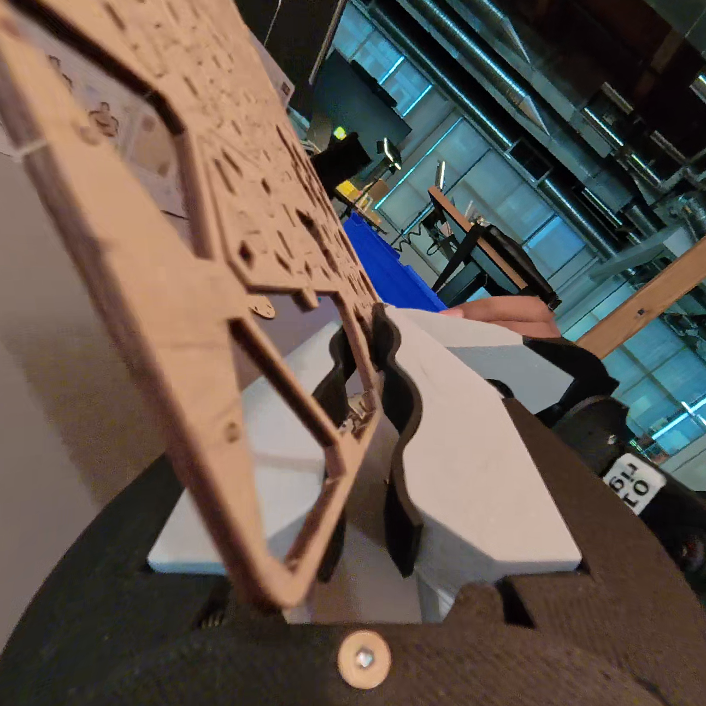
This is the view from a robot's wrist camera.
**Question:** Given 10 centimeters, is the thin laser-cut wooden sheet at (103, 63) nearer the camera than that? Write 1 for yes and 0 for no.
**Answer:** 1

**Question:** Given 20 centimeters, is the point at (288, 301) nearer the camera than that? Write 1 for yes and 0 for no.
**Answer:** 0

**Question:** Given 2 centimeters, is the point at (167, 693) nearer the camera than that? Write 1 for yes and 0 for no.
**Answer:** 0

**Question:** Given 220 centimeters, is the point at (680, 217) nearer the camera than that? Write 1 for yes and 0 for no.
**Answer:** 0

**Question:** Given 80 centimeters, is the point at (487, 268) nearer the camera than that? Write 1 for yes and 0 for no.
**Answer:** 0

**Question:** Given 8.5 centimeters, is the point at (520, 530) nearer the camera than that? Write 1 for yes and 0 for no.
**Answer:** 1

